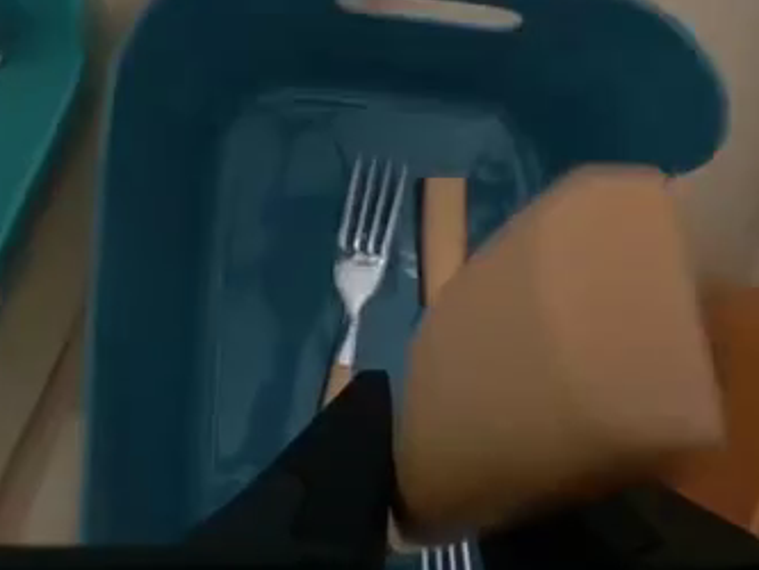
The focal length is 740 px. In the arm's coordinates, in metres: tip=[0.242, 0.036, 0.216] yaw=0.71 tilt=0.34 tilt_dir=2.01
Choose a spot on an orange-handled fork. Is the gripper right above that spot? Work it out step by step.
Orange-handled fork: at (552, 361)
Where the gripper would land: (351, 315)
Offset right in the picture: about 0.000 m
Offset up in the picture: about 0.014 m, after correcting for the viewing angle (in raw pixels, the point is below the landing spot)
Picture right, in the arm's axes = (cos(yaw), sin(yaw)) = (cos(0.71), sin(0.71)) = (0.758, 0.652)
Picture up, in the arm's axes = (-sin(yaw), cos(yaw)) = (-0.652, 0.758)
Move = offset right * picture right + offset up * picture up = 0.000 * (0.758, 0.652) + 0.014 * (-0.652, 0.758) = (-0.009, 0.011) m
Goal = tip + move = (0.242, 0.036) + (-0.009, 0.011) = (0.233, 0.047) m
Length of the move = sqrt((-0.009)^2 + 0.011^2) = 0.014 m
Lined up (within 0.02 m)? 0.014 < 0.02, so yes
